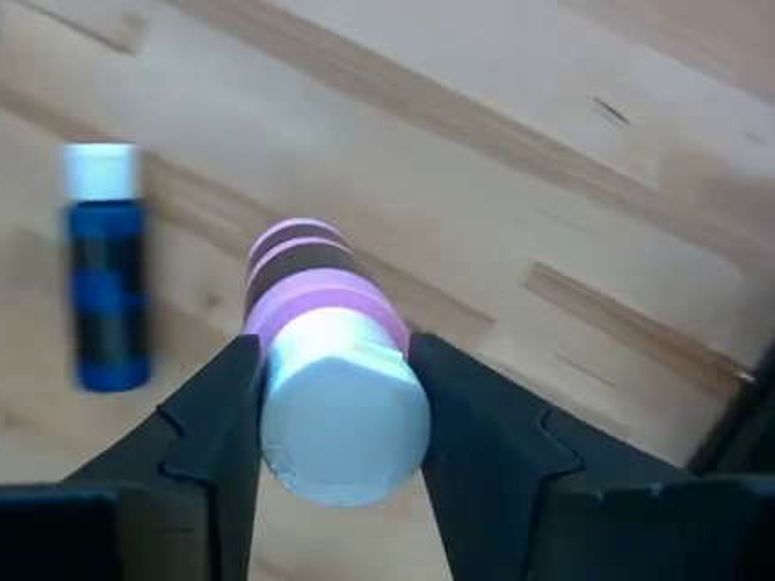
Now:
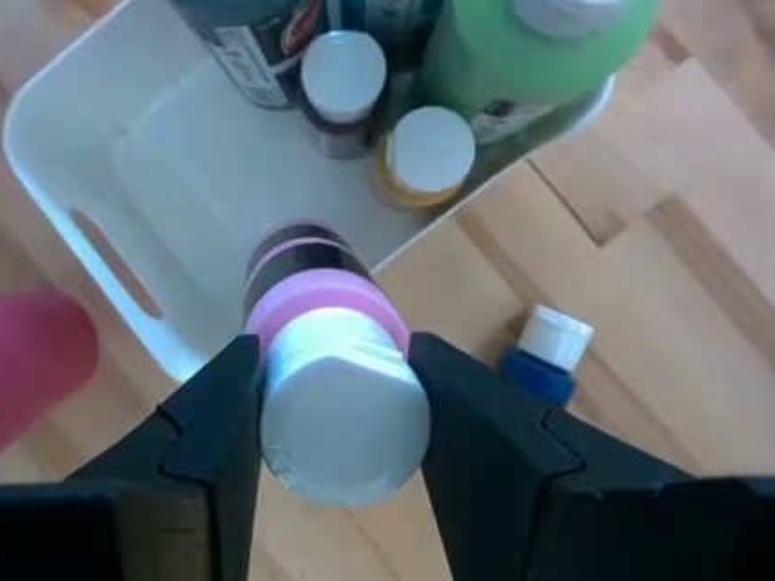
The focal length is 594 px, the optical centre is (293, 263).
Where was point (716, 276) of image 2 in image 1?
[258, 26]
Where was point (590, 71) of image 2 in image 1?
out of view
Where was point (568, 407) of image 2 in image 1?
[184, 236]
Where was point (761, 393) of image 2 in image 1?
[363, 130]
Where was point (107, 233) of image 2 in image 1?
out of view
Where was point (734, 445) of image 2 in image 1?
[363, 200]
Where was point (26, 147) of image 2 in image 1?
out of view
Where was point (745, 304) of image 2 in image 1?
[301, 41]
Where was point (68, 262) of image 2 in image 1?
out of view
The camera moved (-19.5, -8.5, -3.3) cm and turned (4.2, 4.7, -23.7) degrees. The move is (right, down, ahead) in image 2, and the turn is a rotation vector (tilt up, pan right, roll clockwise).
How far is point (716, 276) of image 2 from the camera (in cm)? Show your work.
Same point in image 1: (258, 26)
Lens distortion: small
Corrected for the turn = (258, 26) rotated by (-4.2, -4.7, 23.7) degrees = (299, 70)
Disparity in x = 299 - 716 = -417 px
Pixels from centre = 299 - 293 = 6 px
Depth = (focal length * move right - pixels from centre * move ahead) / disparity = (594 * (-19.5) - 6 * (-3.3)) / (-417) = (-11583 - (-19.8)) / (-417) = -11563.2 / (-417) = 27.7 cm
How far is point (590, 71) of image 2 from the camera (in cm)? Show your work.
Same point in image 1: out of view, so can't triangulate
Depth by eye: about 14.3 cm
